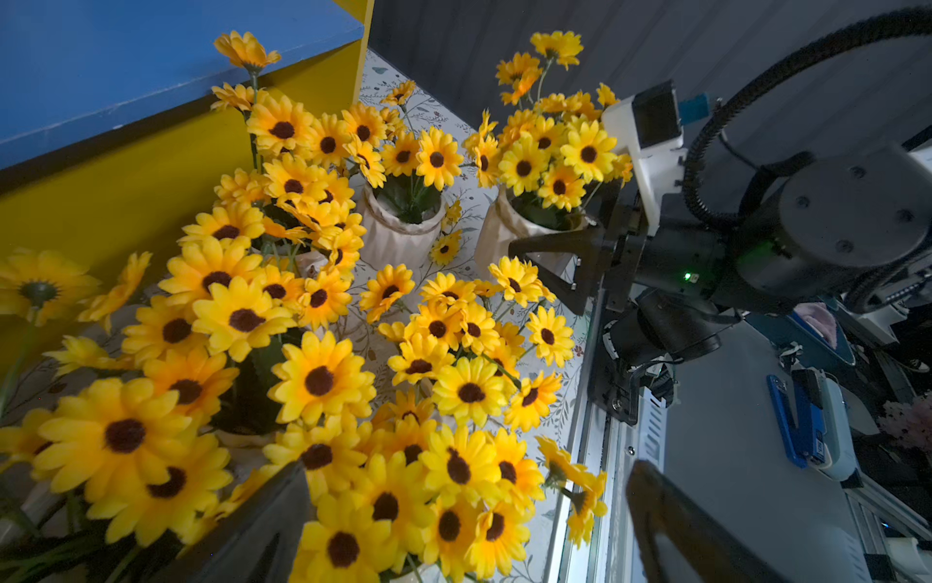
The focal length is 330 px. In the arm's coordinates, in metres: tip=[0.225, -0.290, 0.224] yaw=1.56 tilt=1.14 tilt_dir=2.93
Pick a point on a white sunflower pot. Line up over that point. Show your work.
White sunflower pot: at (399, 244)
Going straight down, the gripper lands at: (414, 496)
Offset right in the image ≈ -0.008 m
Offset up in the image ≈ 0.216 m
Image right, in the arm's axes = (cos(yaw), sin(yaw)) = (cos(1.56), sin(1.56)) = (0.011, 1.000)
Image up, in the arm's axes = (-sin(yaw), cos(yaw)) = (-1.000, 0.011)
Move = offset right × image right + offset up × image up = -0.008 × (0.011, 1.000) + 0.216 × (-1.000, 0.011) = (-0.216, -0.006) m
Goal = tip + move = (0.225, -0.290) + (-0.216, -0.006) = (0.009, -0.296) m
Length of the move = √((-0.216)² + (-0.006)²) = 0.216 m
Lined up to begin with (within 0.02 m)? 0.216 ≥ 0.02, so no
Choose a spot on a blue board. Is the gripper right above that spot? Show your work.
Blue board: at (105, 63)
Going straight down, the gripper lands at: (414, 496)
Offset right in the image ≈ -0.202 m
Offset up in the image ≈ 0.195 m
Image right, in the arm's axes = (cos(yaw), sin(yaw)) = (cos(1.56), sin(1.56)) = (0.011, 1.000)
Image up, in the arm's axes = (-sin(yaw), cos(yaw)) = (-1.000, 0.011)
Move = offset right × image right + offset up × image up = -0.202 × (0.011, 1.000) + 0.195 × (-1.000, 0.011) = (-0.197, -0.200) m
Goal = tip + move = (0.225, -0.290) + (-0.197, -0.200) = (0.028, -0.490) m
Length of the move = √((-0.197)² + (-0.200)²) = 0.281 m
Lined up (within 0.02 m)? 0.281 ≥ 0.02, so no
